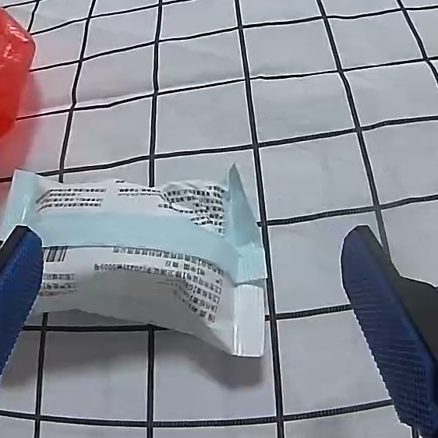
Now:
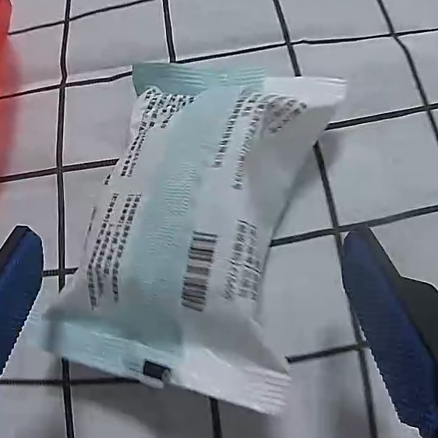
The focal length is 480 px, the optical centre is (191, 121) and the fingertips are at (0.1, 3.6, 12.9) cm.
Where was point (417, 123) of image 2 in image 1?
[348, 142]
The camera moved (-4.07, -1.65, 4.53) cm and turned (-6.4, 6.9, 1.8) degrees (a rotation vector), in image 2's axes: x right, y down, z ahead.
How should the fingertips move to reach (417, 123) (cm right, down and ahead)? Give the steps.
In image 1: (348, 142)
Lens distortion: too large to triangulate
Depth ≈ 16.5 cm
Right of the camera ≈ 8.4 cm
Down from the camera ≈ 0.1 cm
Offset = (right, down, depth) - fingertips = (8.4, 0.1, 16.5) - (0.1, 3.6, 12.9) = (8.3, -3.5, 3.6) cm
Between the fingers? no
